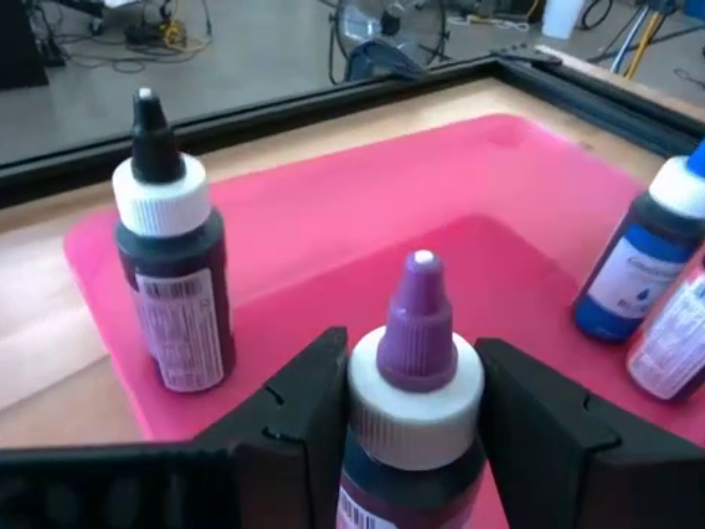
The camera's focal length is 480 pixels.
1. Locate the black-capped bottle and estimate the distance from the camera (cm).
(172, 265), 15.2 centimetres
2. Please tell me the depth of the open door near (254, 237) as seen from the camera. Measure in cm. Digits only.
not in frame
